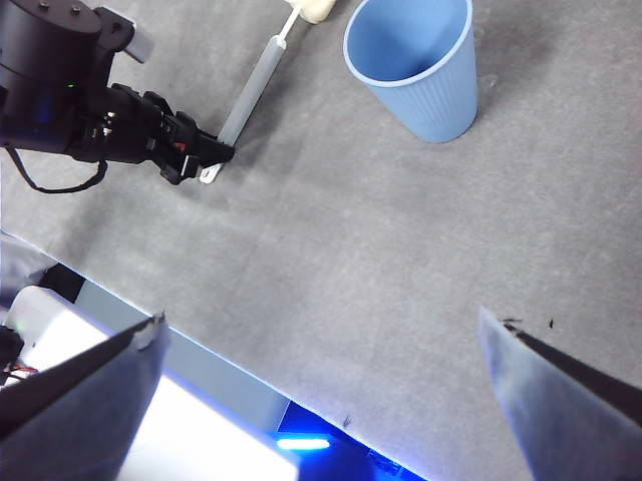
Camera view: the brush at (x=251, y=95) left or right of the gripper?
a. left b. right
a
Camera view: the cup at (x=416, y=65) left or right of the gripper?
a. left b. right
b
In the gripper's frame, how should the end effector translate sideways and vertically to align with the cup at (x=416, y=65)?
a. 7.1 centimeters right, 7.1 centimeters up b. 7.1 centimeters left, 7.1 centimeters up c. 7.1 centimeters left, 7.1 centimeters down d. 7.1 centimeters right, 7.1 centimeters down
a
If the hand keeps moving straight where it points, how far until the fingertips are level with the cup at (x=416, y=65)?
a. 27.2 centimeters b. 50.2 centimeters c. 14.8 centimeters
a
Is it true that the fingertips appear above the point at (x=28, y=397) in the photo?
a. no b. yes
b
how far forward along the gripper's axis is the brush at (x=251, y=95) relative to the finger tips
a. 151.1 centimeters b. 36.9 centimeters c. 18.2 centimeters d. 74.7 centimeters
b
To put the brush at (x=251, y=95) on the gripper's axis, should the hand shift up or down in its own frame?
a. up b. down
a
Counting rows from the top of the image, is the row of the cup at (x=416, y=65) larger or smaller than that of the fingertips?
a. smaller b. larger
a
